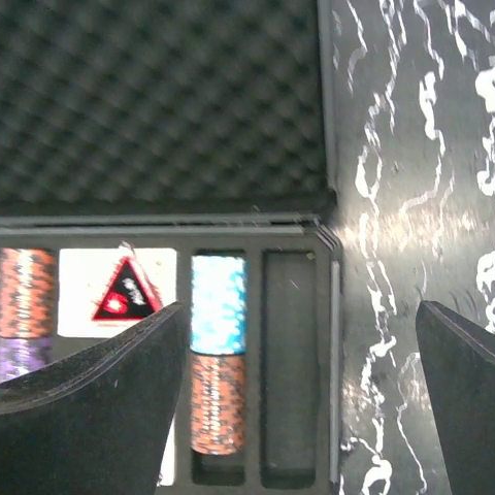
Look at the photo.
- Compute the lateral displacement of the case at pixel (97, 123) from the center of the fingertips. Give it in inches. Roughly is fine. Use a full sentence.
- Seen from the wrist camera, the case at pixel (97, 123) is offset from the fingertips by 6 inches left.
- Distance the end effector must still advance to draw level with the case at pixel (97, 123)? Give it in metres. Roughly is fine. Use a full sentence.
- The fingertips would draw level with the case at pixel (97, 123) after a forward move of 0.19 metres.
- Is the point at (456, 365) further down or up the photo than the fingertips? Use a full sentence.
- The point at (456, 365) is further down in the photo.
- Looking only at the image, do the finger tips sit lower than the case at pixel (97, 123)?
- Yes.
